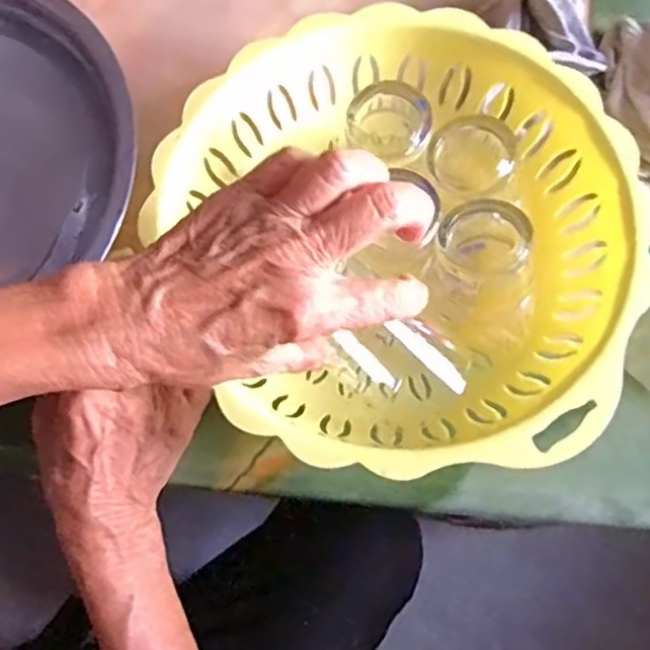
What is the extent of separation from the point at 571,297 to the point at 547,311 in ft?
0.047

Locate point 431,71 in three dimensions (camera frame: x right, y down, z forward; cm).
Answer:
(6.0, -14.5, 40.9)

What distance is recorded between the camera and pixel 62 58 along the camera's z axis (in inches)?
15.76

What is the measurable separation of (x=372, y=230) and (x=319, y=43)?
18.4cm

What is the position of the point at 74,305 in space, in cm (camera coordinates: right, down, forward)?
(-9.3, -0.7, 25.7)

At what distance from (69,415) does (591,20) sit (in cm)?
40.6

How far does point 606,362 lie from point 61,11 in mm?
350

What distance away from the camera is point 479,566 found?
0.819 metres

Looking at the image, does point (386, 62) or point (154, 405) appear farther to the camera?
point (386, 62)

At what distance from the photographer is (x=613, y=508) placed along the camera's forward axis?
38.3 cm

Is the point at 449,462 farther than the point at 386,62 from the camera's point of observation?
No

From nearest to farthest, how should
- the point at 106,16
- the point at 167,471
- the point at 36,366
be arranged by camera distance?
the point at 36,366 → the point at 167,471 → the point at 106,16

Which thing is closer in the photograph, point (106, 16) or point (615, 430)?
point (615, 430)

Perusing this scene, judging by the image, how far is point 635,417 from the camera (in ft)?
1.287

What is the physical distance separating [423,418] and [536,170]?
0.518 feet

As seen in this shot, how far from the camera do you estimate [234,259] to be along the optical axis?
0.862ft

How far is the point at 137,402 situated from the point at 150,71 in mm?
236

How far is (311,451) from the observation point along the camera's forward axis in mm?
326

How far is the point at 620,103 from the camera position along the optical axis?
16.78 inches

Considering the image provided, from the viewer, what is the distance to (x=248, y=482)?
0.388 m

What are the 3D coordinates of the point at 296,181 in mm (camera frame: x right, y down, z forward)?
(-11, -54, 265)

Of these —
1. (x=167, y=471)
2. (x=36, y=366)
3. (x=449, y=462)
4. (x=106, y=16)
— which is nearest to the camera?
(x=36, y=366)

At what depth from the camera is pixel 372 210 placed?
0.259 meters
